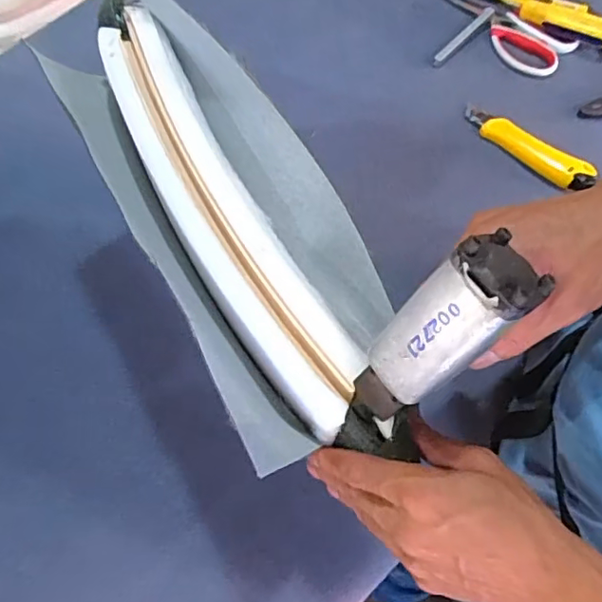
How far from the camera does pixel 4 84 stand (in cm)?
71.6

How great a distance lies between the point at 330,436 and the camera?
348mm

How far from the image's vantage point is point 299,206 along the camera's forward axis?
40.5cm

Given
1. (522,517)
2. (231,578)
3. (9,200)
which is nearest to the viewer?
(522,517)

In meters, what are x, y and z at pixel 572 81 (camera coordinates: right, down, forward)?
(0.323, -0.261, 0.666)

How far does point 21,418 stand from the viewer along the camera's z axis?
53.1cm

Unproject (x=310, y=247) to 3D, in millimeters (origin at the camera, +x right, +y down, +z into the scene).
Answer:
(7, -37, 398)

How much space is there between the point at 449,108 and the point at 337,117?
0.134 metres

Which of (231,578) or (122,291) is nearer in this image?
(231,578)

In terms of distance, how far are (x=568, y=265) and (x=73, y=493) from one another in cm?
45.0

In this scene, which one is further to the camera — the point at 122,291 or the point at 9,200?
the point at 9,200

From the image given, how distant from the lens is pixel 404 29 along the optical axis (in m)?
0.713

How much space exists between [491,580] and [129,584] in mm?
325

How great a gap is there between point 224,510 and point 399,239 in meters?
0.320

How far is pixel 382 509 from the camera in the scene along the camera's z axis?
31.7 centimetres

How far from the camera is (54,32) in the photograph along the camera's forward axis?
75.4 cm

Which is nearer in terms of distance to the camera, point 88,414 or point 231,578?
point 231,578

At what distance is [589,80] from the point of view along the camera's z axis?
2.182 feet

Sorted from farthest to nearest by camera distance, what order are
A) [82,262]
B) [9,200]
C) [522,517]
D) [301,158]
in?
[9,200]
[82,262]
[301,158]
[522,517]

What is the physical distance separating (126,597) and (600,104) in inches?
27.89

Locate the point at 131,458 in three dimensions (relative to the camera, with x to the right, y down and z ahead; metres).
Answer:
(-0.154, 0.144, 0.518)

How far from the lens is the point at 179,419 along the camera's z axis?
0.524 meters

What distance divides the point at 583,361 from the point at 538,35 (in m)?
0.492
